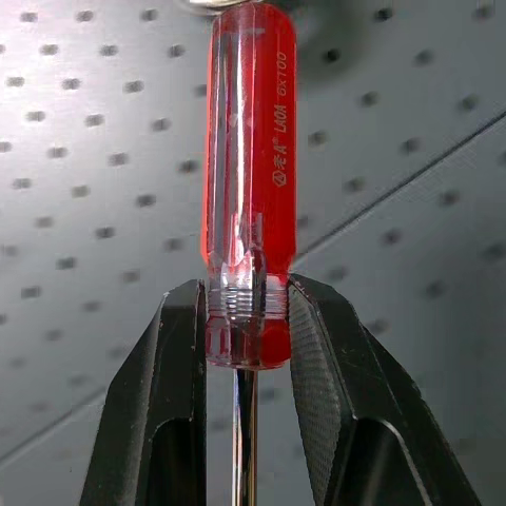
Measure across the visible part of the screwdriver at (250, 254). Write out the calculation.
Real size ≈ 2.3 cm
Opposite edges: (202, 254), (293, 254)
Apparent size = 293 - 202 = 91 px
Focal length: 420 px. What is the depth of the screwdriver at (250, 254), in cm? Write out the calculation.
Distance = focal length * real size / apparent size = 420 * 2.3 / 91 = 10.6 cm
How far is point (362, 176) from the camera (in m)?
0.18
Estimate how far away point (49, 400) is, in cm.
21.9
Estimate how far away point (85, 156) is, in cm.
21.7
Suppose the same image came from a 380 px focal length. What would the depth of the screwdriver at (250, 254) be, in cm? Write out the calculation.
Distance = focal length * real size / apparent size = 380 * 2.3 / 91 = 9.6 cm
